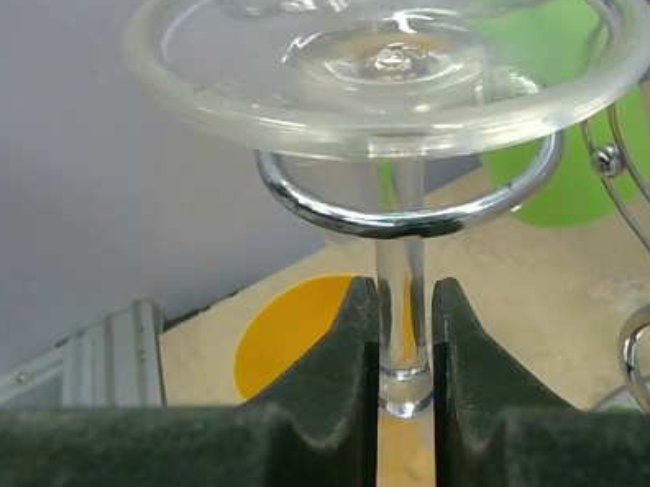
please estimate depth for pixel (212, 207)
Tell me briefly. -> The camera is separated from pixel (212, 207) by 63.0cm.
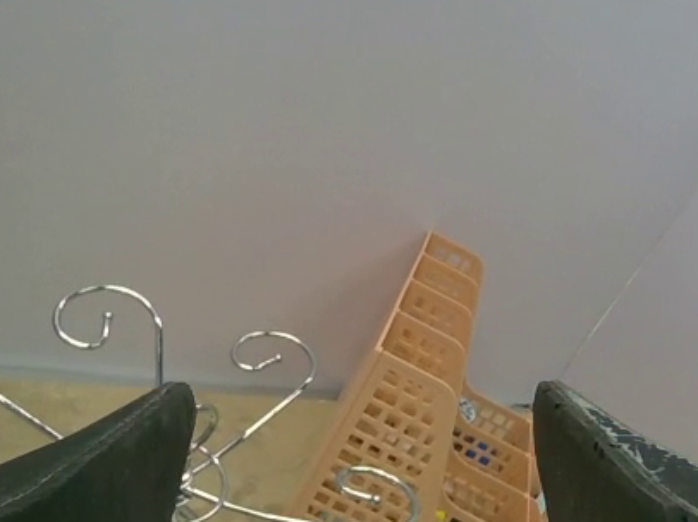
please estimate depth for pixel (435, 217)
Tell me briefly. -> The camera is separated from pixel (435, 217) by 85.6cm.
